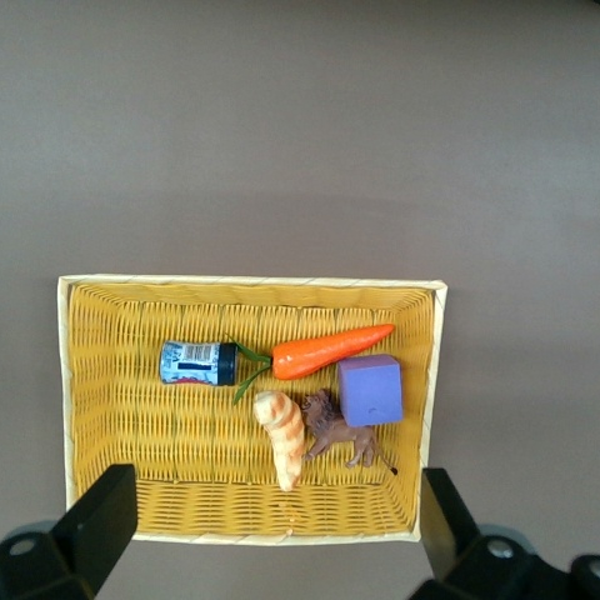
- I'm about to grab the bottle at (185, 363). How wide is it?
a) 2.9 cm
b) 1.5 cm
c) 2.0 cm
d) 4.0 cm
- d
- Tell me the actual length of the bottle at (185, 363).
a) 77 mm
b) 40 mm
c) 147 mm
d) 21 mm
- a
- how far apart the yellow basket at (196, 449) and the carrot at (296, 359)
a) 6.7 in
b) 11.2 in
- a
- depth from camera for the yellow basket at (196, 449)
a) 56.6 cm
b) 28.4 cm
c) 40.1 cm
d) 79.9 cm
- a
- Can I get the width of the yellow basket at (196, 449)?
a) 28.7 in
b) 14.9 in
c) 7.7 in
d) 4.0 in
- b
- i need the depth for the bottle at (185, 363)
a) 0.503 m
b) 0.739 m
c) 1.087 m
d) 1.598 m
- a
